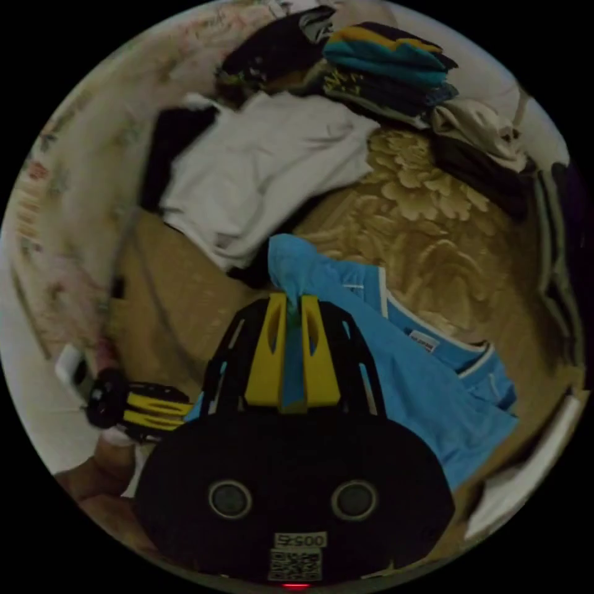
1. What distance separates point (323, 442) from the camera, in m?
around 0.042 m
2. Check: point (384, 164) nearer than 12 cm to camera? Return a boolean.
false
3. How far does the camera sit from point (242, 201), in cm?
around 25.6 cm
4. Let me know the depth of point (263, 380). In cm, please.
around 6.6 cm
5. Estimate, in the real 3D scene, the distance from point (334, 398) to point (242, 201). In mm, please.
around 304 mm
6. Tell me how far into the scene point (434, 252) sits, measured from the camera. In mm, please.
around 224 mm
